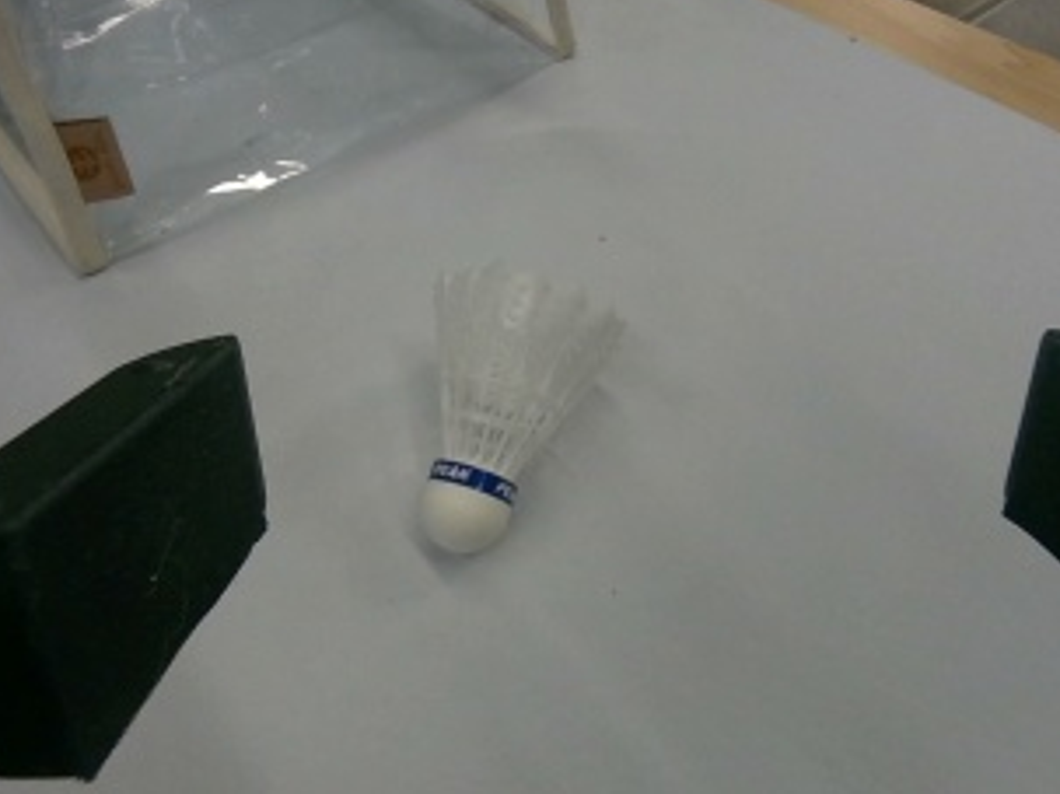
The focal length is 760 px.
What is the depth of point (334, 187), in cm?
32.8
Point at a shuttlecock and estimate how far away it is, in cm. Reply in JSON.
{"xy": [495, 414], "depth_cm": 22.8}
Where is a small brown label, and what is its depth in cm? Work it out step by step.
Position in the image: (85, 152)
Edges: (81, 121), (110, 196)
Apparent size = √((110 − 81)² + (196 − 121)²) = 80 px
Actual size ≈ 2.8 cm
Depth = focal length × actual size / apparent size = 760 × 2.8 / 80 = 26.6 cm
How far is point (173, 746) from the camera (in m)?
0.19
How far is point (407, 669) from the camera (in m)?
0.21
